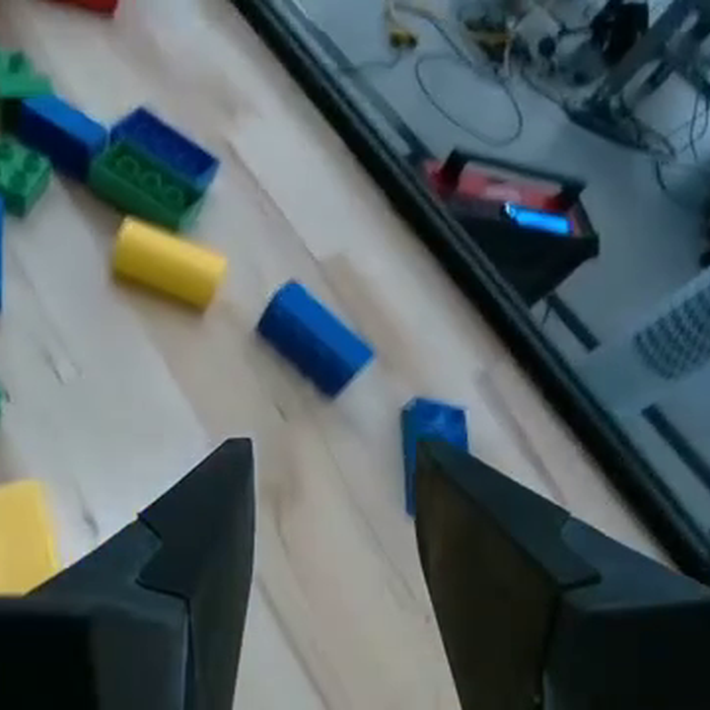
If the box drawn around the long blue brick located at (304, 332) is expanded until it covers the yellow block located at (172, 265) too, which vertical edge of the box stays where it was, the right or left one?
=> right
Scanning the photo from the right edge inward, does the long blue brick located at (304, 332) show up earlier than the yellow block located at (172, 265)?
=> yes
